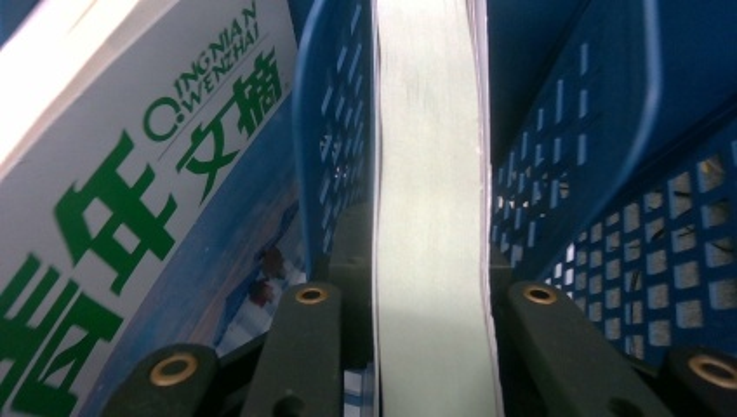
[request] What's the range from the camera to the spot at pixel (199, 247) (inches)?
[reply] 6.7
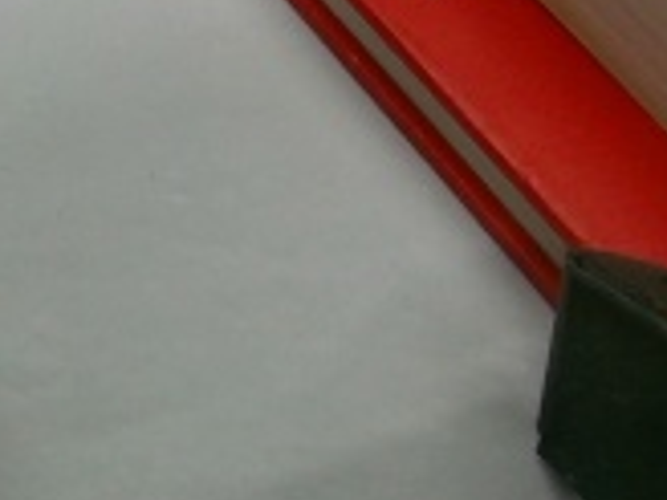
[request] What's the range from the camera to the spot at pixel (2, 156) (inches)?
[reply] 4.4
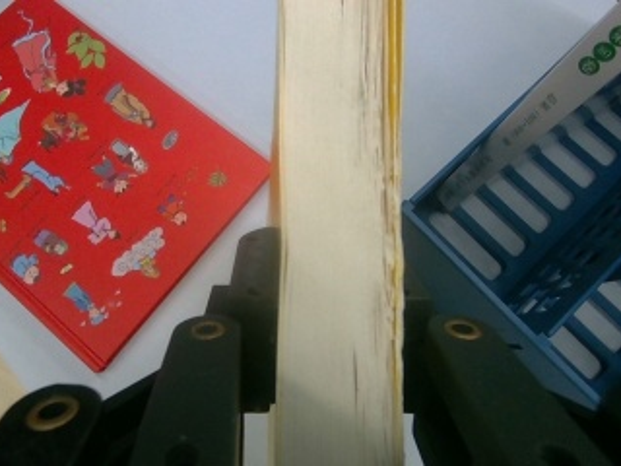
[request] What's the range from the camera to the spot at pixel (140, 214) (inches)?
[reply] 10.7
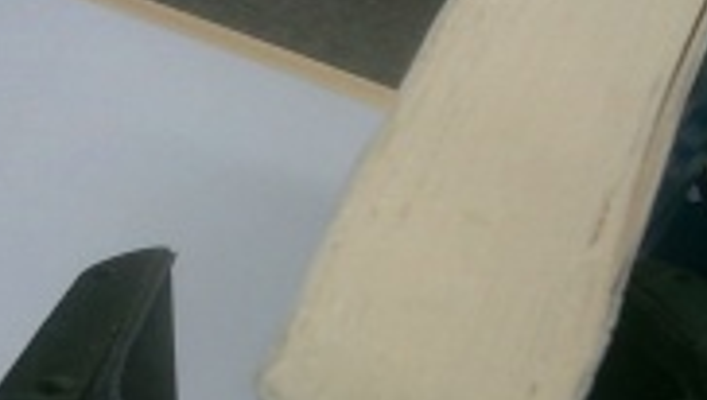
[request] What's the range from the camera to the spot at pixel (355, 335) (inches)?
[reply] 2.0
